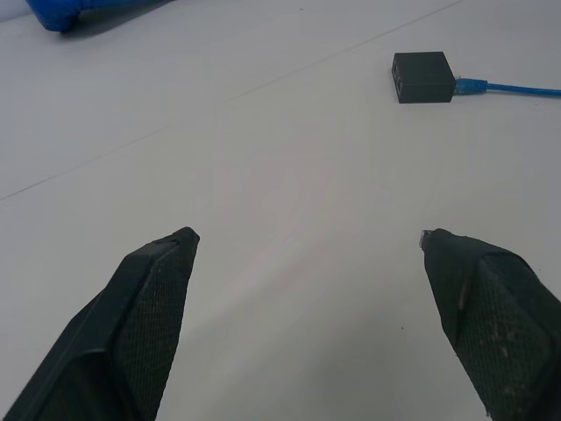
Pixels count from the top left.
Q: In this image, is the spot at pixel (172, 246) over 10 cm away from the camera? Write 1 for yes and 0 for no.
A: 0
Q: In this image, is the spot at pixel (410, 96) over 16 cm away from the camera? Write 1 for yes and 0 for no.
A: 1
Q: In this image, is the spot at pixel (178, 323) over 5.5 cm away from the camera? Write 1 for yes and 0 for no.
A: 1
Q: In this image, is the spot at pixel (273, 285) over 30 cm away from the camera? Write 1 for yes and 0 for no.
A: 0
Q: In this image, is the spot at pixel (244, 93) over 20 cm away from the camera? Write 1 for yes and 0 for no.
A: 1
